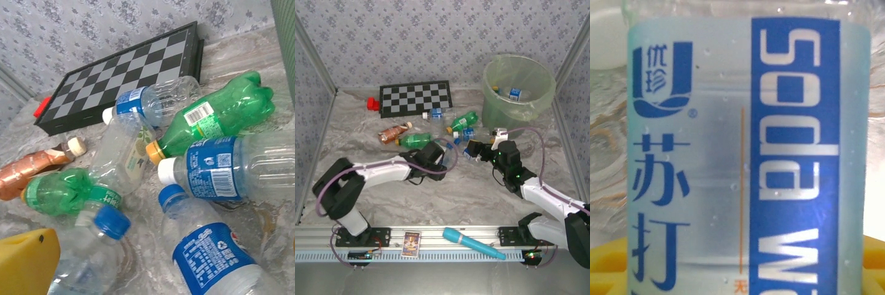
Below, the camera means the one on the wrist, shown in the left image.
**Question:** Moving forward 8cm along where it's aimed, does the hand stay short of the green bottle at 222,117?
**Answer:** yep

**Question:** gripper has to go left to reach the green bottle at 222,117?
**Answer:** nope

